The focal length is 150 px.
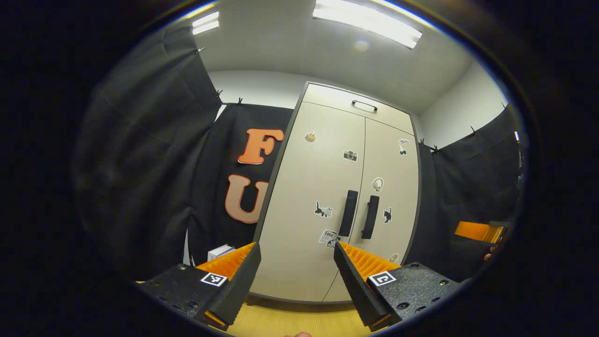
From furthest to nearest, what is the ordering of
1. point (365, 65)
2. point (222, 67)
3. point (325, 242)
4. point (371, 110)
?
point (222, 67), point (365, 65), point (371, 110), point (325, 242)

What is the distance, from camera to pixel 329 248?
1.231ft

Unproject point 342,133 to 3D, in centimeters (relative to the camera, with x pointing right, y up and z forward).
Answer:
(15.1, 14.7, 49.0)

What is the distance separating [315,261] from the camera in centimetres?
36.0

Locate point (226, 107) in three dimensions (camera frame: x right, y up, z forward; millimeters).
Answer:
(-623, 615, 1085)

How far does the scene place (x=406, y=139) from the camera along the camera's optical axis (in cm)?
50.5

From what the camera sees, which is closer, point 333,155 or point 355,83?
point 333,155

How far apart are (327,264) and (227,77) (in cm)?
269.3

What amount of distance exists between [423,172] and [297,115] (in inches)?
44.27

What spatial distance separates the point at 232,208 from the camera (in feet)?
2.786

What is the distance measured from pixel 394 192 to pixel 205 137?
116.8 centimetres

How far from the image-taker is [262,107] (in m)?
1.111

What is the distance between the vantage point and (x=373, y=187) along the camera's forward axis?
0.435 m

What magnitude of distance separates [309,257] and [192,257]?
3.200 ft

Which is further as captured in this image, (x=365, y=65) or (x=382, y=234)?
(x=365, y=65)

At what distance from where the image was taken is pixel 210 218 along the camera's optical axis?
0.852m

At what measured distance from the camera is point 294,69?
1810 mm

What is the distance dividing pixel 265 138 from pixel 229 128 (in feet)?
1.075

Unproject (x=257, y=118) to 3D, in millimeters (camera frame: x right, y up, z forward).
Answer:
(-320, 462, 1069)

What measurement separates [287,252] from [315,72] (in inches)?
95.17

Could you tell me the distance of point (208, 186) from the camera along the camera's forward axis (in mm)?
878

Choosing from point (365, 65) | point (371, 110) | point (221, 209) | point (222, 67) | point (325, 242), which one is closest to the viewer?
point (325, 242)

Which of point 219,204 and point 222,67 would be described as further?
point 222,67
